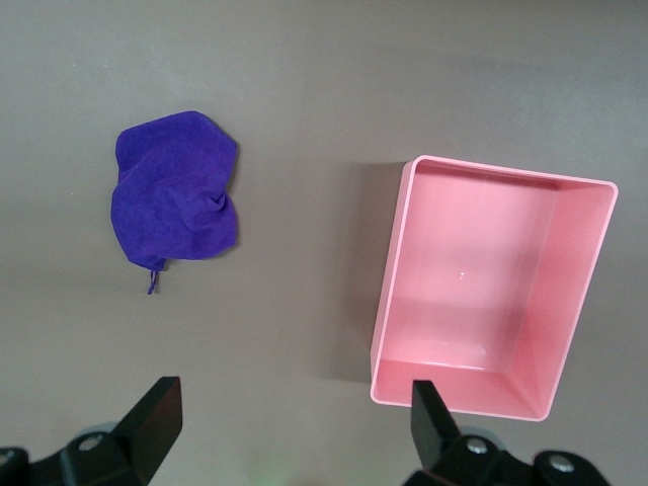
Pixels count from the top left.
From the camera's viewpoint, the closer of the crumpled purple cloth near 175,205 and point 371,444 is the crumpled purple cloth near 175,205.
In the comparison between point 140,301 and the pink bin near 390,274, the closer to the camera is the pink bin near 390,274.
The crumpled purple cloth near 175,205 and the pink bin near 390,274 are 11.7 in apart.
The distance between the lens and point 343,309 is 23.1 in.
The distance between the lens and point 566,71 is 19.9 in.
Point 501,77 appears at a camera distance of 20.0 in.
